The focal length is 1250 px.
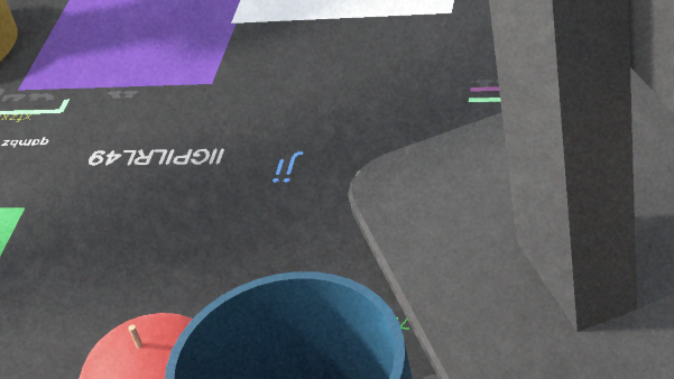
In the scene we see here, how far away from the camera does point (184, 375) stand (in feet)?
1.26

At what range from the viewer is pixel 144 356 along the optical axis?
44.6cm

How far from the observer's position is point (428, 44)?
0.65m

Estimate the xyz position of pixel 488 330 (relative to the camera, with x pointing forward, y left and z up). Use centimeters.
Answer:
(49.0, -5.9, -5.5)

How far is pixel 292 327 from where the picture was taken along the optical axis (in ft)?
1.34

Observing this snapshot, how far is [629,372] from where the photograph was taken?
46.3cm

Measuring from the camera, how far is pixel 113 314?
0.55m

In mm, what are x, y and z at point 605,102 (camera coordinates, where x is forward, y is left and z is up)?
(413, -88, 28)

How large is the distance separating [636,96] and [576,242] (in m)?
0.15

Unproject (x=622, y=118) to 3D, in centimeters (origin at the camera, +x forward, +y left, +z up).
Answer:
(42.0, -9.5, 2.4)

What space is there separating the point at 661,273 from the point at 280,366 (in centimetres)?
16.6

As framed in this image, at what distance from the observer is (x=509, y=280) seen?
0.51m

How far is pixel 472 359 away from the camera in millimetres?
480

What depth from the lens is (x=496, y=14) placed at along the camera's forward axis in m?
0.44
